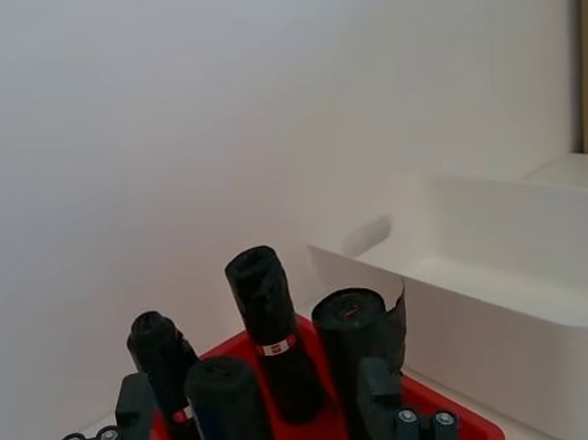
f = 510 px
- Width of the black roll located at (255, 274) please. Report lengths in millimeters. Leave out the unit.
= 37
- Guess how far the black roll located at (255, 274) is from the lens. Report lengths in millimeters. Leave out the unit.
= 391
